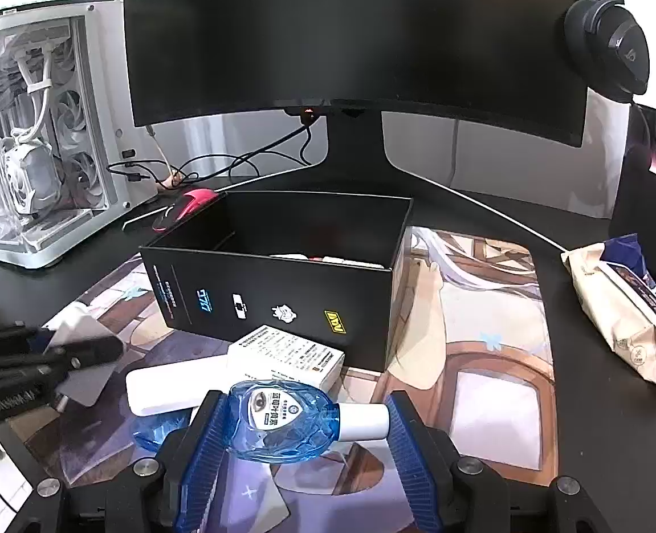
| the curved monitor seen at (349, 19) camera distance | 308 millimeters |
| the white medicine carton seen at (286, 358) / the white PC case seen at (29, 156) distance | 525 millimeters |
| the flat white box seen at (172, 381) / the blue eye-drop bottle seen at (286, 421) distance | 104 millimeters |
